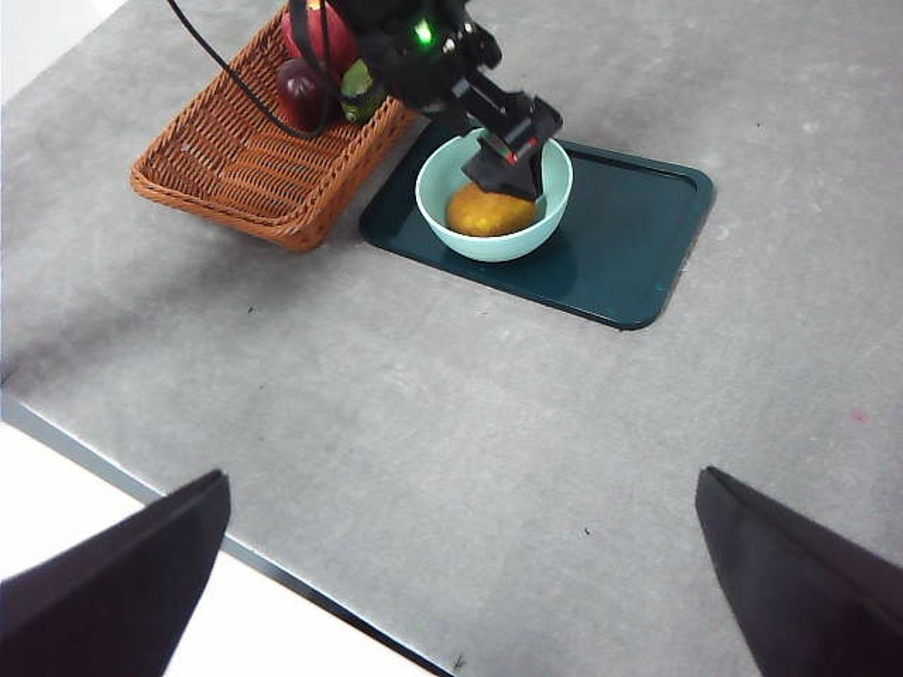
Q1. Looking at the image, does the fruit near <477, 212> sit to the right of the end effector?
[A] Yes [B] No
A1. [A]

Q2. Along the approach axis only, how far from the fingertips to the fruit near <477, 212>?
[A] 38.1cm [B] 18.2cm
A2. [A]

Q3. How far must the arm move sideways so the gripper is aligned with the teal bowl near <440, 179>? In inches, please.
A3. Left by 0.7in.

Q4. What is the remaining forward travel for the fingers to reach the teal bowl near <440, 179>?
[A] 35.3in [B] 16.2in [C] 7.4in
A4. [B]

